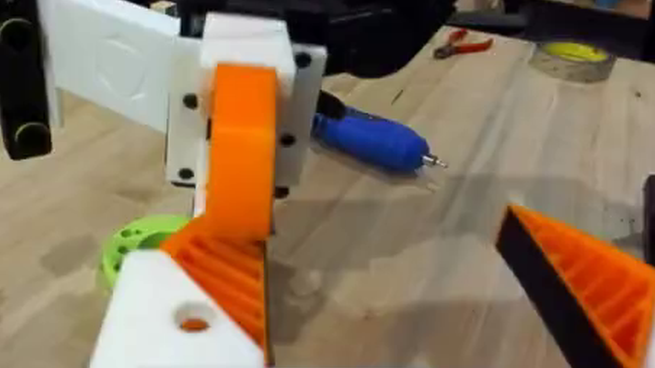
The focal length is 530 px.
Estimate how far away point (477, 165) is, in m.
0.545
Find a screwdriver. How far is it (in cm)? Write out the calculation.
Pixel: (365, 135)
Edge pixels: (372, 166), (387, 120)
Apparent size = √((387 − 372)² + (166 − 120)²) = 48 px
Physical size ≈ 4.7 cm
Depth = focal length × physical size ÷ apparent size = 530 × 4.7 ÷ 48 = 51.9 cm
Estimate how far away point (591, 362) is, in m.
0.150
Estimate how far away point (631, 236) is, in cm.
45.6
